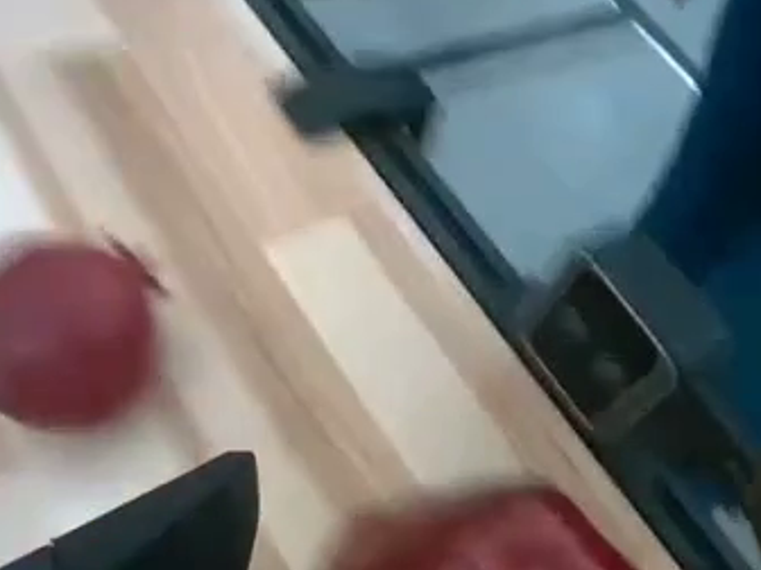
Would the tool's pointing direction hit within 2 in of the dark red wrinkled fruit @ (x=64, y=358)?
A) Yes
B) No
B) No

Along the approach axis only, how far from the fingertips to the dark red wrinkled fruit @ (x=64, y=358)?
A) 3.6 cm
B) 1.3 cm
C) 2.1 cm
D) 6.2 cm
D) 6.2 cm

